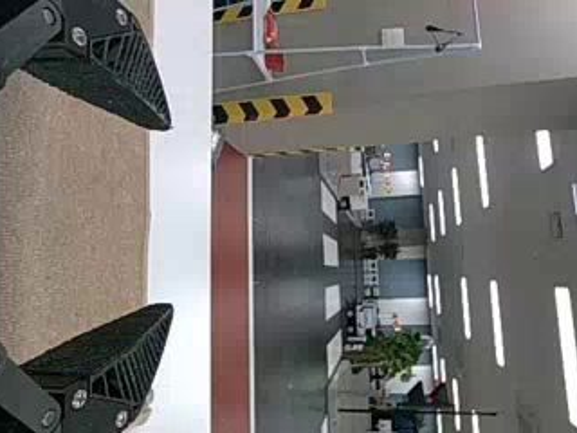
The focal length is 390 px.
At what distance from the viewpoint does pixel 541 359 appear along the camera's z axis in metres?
4.202

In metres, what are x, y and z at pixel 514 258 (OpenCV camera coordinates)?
(2.976, 0.558, 4.894)

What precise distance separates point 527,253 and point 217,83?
4.060m

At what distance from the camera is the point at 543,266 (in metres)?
3.962

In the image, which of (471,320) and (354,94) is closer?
(354,94)

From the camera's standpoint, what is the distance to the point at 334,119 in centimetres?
238.6

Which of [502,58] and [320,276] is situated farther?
[320,276]

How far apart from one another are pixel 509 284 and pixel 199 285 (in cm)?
570.5

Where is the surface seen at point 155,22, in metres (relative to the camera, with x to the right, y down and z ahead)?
(-0.154, -0.227, 0.469)

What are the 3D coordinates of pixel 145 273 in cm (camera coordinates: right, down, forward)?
(-14.2, 5.7, 40.3)

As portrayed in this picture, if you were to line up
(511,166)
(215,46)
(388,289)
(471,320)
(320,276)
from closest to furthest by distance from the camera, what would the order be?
(215,46), (511,166), (320,276), (471,320), (388,289)

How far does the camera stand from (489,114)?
7.633 feet

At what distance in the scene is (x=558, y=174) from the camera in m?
3.474

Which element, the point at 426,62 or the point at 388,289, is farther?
the point at 388,289

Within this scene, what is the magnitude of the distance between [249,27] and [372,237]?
9.086 m

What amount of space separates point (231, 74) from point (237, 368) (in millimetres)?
1978

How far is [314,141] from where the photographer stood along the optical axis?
109.42 inches

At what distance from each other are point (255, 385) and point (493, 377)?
5088mm

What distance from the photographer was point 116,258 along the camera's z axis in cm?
36.6

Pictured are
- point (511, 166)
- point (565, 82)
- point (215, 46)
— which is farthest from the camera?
point (511, 166)

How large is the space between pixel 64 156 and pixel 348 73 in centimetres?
207.2

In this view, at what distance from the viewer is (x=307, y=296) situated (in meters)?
5.211

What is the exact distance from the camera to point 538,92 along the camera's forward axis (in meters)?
2.042
